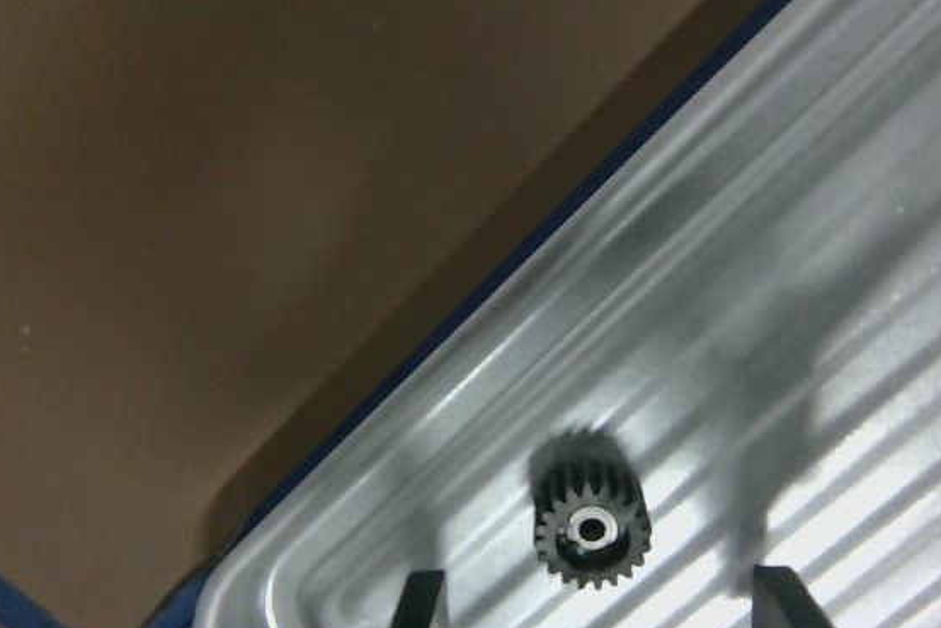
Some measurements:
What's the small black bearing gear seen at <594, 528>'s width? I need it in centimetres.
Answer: Maybe 2.0 cm.
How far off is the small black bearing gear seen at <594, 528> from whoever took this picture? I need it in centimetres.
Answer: Maybe 14.9 cm.
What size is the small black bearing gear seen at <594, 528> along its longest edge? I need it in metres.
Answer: 0.028 m or so.
